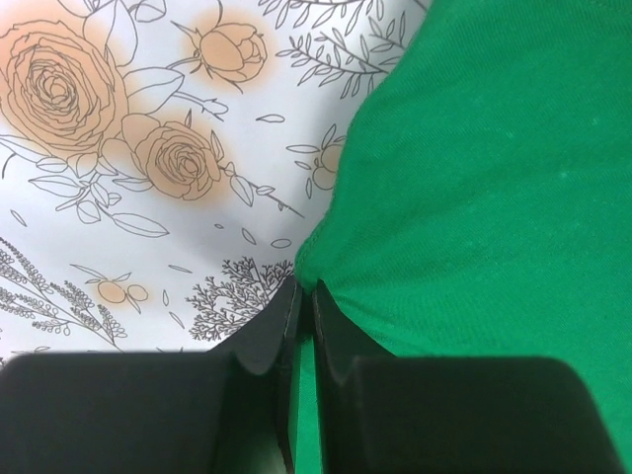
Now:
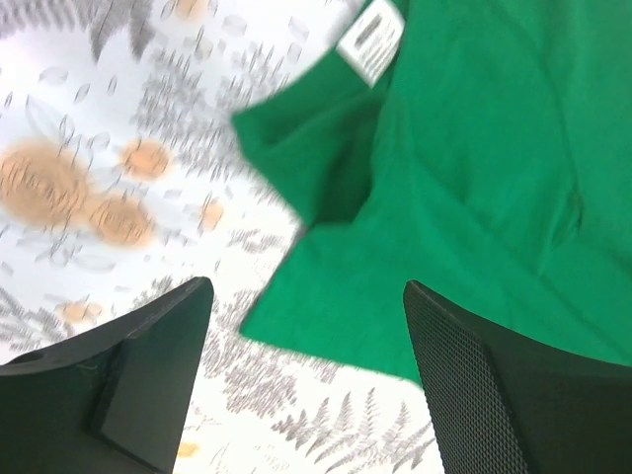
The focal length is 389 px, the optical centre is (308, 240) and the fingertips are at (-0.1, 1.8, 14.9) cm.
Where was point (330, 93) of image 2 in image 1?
out of view
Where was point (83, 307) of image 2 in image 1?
[123, 289]
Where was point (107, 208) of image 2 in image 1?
[160, 138]
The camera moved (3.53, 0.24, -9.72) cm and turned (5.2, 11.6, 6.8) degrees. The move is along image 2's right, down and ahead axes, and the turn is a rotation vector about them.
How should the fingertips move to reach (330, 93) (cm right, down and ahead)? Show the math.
In image 1: out of view, so can't triangulate
Depth ≈ 20.4 cm
Right of the camera = (x - centre x) * depth / focal length = (330 - 308) * 20.4 / 389 = 1.2 cm
Down from the camera = (y - centre y) * depth / focal length = (93 - 240) * 20.4 / 389 = -7.7 cm
Offset = (right, down, depth) - fingertips = (1.2, -7.7, 20.4) - (-0.1, 1.8, 14.9) = (1.3, -9.5, 5.5) cm
If I closed now, would that point be between the fingertips? no
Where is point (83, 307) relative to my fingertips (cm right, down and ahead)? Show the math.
In image 1: (123, 289)
Lens distortion: small
With the camera's turn undone = (123, 289) rotated by (-5.2, -11.6, -6.8) degrees = (20, 365)
Parallax in x = 20 - 83 = -63 px
Pixels from centre = 20 - 308 = -288 px
Depth = (focal length * move right - pixels from centre * move ahead) / parallax = (389 * 3.53 - (-288) * (-9.72)) / (-63) = (1373.17 - 2799.36) / (-63) = -1426.19 / (-63) = 22.6 cm
Right of the camera ≈ -13.2 cm
Down from the camera ≈ 4.0 cm
Offset = (right, down, depth) - fingertips = (-13.2, 4.0, 22.6) - (-0.1, 1.8, 14.9) = (-13.1, 2.2, 7.7) cm
If I closed now, would that point be between the fingertips? no
